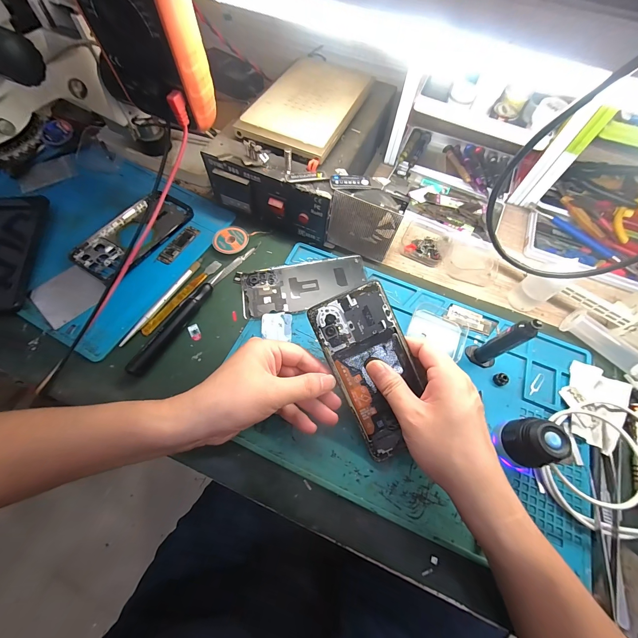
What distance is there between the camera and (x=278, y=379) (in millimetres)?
230

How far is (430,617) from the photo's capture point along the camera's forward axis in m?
0.408

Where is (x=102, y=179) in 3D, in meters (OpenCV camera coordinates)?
(-0.302, -0.194, 0.395)

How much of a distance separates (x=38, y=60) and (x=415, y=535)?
0.481 meters

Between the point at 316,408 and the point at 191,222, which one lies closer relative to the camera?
the point at 316,408

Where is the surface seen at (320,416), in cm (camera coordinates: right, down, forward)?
(0.1, 8.9, 25.9)

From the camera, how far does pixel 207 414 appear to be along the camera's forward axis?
208 mm

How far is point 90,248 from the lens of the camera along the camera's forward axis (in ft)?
1.143

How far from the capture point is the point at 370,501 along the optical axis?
10.12 inches

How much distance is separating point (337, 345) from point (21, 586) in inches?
46.07

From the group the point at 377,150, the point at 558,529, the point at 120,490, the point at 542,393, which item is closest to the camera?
the point at 558,529

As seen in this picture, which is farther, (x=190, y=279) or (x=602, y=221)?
(x=602, y=221)

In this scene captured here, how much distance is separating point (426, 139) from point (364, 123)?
0.568 ft

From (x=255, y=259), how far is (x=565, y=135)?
41.2cm

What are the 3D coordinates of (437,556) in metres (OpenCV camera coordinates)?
(0.101, 0.203, 0.243)

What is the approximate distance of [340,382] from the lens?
0.263m

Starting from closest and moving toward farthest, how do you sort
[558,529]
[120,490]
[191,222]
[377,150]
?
[558,529], [191,222], [377,150], [120,490]

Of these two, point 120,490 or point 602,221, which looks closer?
point 602,221

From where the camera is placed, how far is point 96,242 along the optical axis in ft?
1.158

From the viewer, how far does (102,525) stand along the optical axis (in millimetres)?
837

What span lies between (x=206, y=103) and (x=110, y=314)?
0.238 metres

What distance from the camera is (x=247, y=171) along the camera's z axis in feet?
1.056

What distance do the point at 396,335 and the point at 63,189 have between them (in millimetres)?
474
